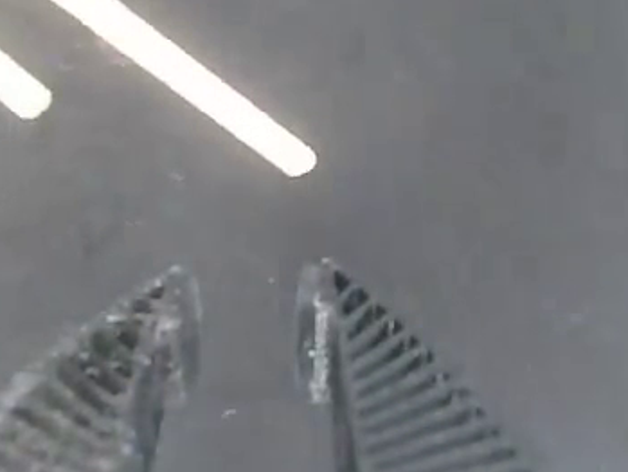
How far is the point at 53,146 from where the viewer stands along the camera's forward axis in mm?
167

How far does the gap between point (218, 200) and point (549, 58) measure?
3.61 inches

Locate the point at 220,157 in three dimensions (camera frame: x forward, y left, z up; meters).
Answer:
(0.180, 0.021, 0.017)

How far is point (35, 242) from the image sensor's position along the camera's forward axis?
168 millimetres

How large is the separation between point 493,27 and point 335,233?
2.51 inches

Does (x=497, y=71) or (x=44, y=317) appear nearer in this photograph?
(x=44, y=317)

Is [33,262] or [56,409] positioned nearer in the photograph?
[56,409]

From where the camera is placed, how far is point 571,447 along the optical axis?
0.221 meters

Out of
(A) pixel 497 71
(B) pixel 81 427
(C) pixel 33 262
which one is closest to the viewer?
(B) pixel 81 427

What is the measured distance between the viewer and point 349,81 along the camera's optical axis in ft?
0.617

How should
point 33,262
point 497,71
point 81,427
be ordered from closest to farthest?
point 81,427 < point 33,262 < point 497,71

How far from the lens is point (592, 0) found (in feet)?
0.683

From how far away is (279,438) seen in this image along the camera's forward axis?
0.193 metres

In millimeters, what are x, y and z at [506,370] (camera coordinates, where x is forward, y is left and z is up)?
(212, -49, -34)

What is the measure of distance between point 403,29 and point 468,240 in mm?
54

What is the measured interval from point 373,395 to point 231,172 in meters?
0.090

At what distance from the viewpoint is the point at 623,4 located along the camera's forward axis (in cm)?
21.1

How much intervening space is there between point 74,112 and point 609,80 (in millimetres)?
134

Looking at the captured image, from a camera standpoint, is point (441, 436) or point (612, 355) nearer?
point (441, 436)

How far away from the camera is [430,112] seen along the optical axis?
196 millimetres

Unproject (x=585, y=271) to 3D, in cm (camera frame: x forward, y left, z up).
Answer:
(21.7, -7.0, -0.9)

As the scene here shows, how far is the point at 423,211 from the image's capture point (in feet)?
0.652
